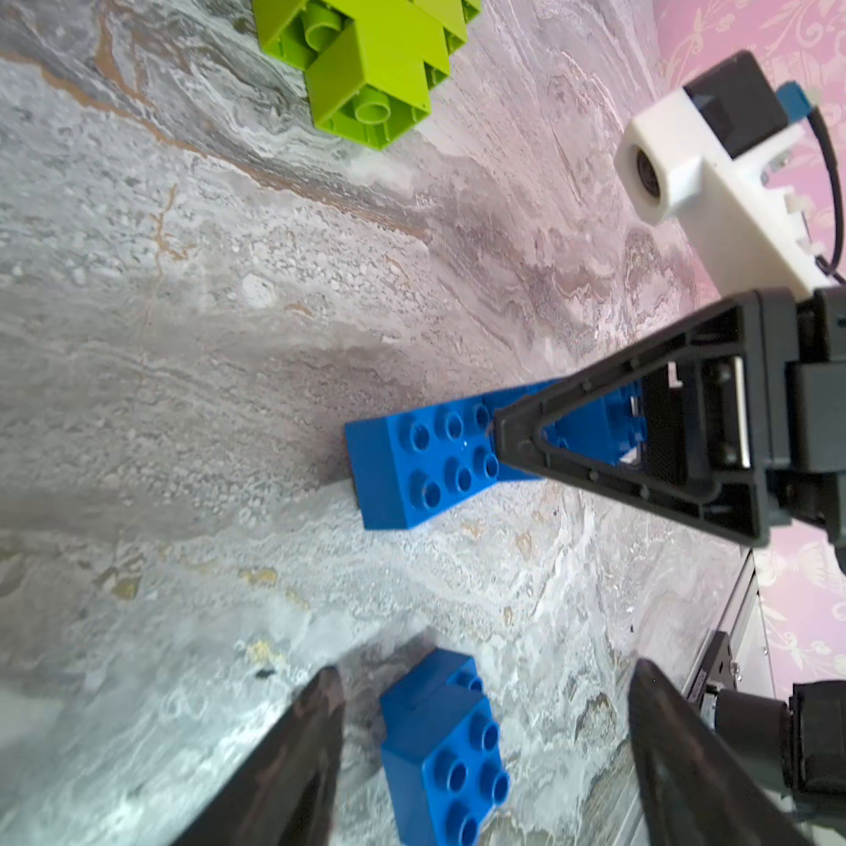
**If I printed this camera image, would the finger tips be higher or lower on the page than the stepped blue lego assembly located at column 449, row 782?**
higher

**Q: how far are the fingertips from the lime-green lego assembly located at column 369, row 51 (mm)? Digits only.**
179

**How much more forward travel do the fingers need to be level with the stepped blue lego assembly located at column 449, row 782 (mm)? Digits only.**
17

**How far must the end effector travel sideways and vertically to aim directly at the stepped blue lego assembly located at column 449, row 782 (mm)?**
left 12 / down 66

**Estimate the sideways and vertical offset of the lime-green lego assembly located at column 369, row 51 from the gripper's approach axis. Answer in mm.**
left 40 / up 118

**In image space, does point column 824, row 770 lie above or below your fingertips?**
below

